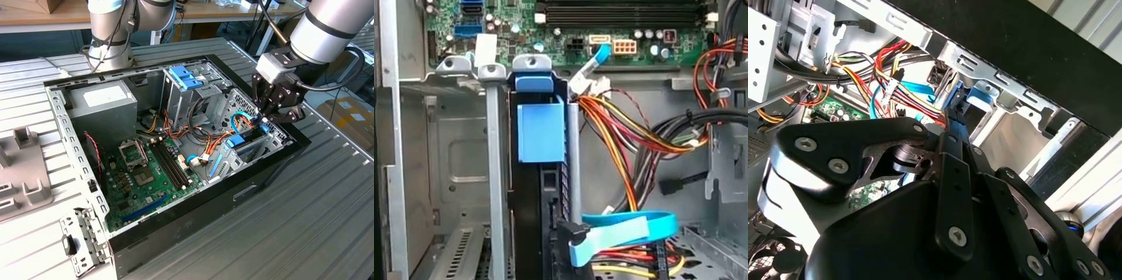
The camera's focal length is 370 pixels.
Input: What's the range from the camera to the point at (682, 150) (mm)? Leave out the unit.
Output: 267
Input: In the actual world, the point at (401, 275) is how far from the point at (682, 150) (mm)? Leave out the unit.
Output: 197
Input: nearer the camera? the point at (575, 114) or the point at (584, 128)
Output: point at (575, 114)
Input: How distant is the point at (584, 128) from the point at (435, 210) (mm)? Leave out the unit.
Output: 145
Input: Give me the range from the camera to the point at (435, 210). Report lengths in mm. Leave out the unit.
Output: 313
Input: Tell me how far into the scene the point at (608, 173) sits, measured from the camera. Report lengths in mm. Leave out the unit.
Output: 333
Input: the point at (527, 259) further than 400 millimeters from cam
(yes/no)
Output: No.
